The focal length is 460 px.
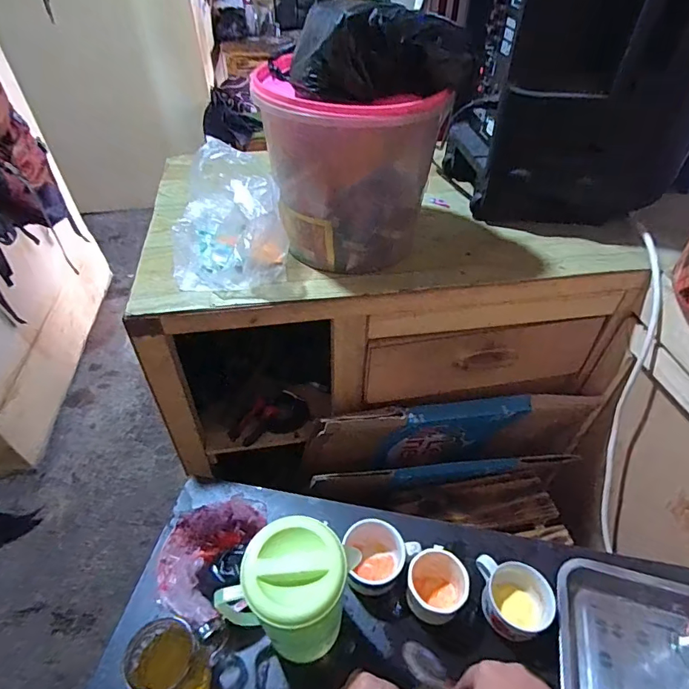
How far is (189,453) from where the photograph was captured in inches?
32.77

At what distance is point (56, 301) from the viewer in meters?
1.99

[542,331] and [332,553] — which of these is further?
[542,331]

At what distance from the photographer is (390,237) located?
67.4 centimetres

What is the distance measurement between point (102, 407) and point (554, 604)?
181.1 centimetres

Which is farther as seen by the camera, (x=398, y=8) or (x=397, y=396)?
(x=397, y=396)

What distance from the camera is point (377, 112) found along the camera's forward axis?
559 millimetres

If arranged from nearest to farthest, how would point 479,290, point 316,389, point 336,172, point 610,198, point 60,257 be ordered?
point 336,172
point 479,290
point 610,198
point 316,389
point 60,257

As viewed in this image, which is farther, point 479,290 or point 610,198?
point 610,198

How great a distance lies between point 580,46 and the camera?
60.7 cm

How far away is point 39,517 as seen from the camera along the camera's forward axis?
154.5 cm

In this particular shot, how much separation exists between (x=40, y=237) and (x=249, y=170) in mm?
1463

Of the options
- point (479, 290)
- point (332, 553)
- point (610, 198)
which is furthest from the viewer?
point (610, 198)

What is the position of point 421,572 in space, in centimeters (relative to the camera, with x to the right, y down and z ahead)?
(10.8, 32.1, 64.5)

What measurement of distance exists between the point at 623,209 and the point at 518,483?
1.767ft

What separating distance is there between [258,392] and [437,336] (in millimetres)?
371

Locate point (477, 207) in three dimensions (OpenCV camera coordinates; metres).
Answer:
(0.235, -0.242, 0.810)

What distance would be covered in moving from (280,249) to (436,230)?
279 millimetres

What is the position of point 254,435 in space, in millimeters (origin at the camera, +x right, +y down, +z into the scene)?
(-169, 172, 863)

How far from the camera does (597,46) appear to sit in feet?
1.97

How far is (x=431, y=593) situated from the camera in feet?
2.09

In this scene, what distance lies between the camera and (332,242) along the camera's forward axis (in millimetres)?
651

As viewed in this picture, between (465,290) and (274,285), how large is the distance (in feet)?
0.91
